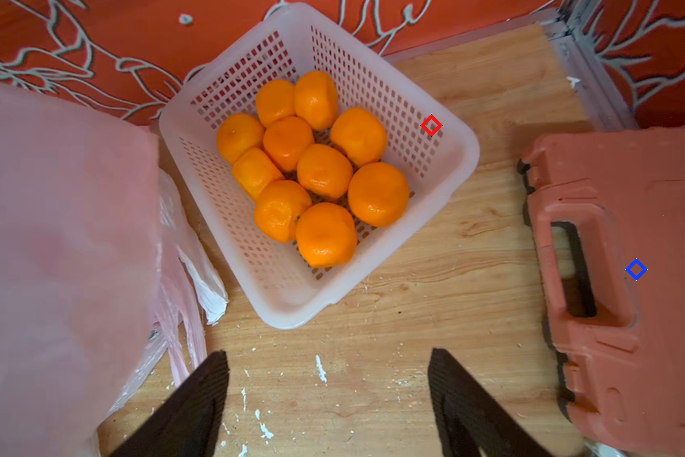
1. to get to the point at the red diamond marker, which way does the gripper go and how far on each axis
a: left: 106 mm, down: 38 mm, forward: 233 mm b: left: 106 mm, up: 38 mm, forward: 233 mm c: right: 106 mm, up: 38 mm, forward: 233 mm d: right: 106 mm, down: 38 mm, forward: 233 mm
c: right: 106 mm, up: 38 mm, forward: 233 mm
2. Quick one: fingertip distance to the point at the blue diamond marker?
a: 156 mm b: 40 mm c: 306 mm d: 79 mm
c: 306 mm
